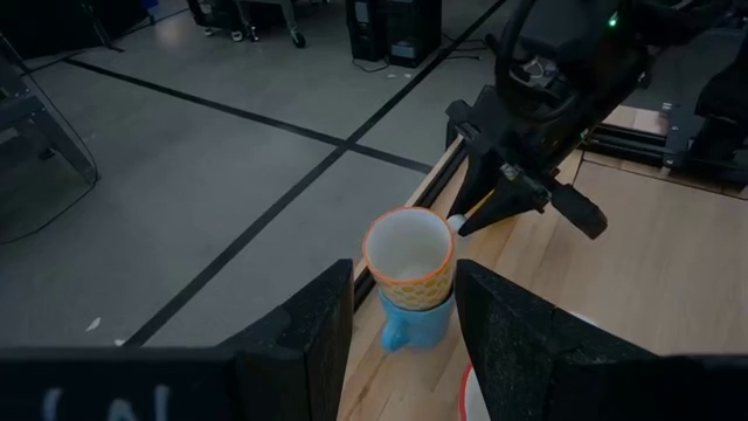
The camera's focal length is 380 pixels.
| jaws-to-blue mug at (411,324) translation | right: 2.6 centimeters / down: 19.1 centimeters / forward: 24.0 centimeters |
